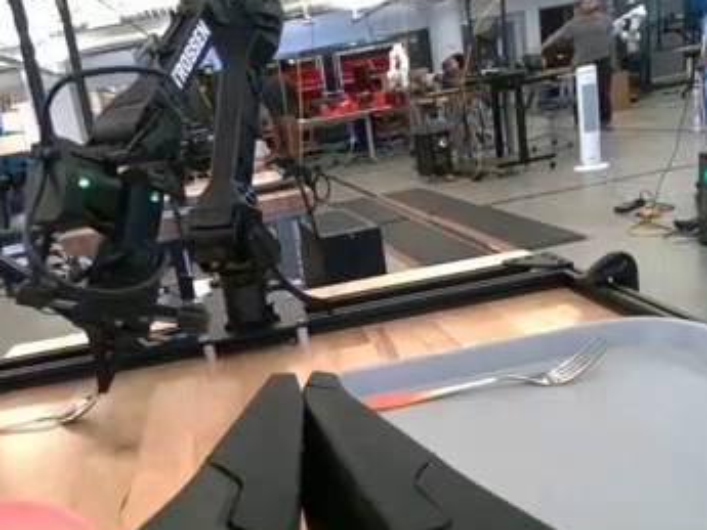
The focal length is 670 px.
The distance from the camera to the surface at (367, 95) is five hundred fifty-three centimetres.
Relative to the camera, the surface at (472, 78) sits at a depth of five hundred fifty-four centimetres.
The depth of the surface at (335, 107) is five hundred fifty centimetres.
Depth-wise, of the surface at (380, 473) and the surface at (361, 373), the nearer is the surface at (380, 473).
